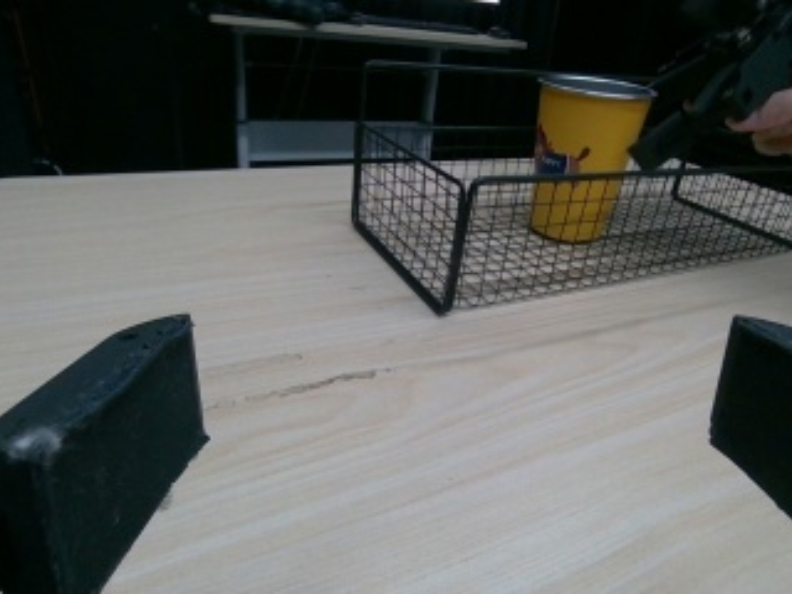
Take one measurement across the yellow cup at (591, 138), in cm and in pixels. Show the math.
Real span ≈ 12.7 cm
Edges: (582, 240), (598, 77)
Span in pixels = √((598 - 582)² + (240 - 77)²) = 164 px
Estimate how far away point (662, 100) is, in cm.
41.9
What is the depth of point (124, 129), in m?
1.76
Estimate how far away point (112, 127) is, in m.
1.75
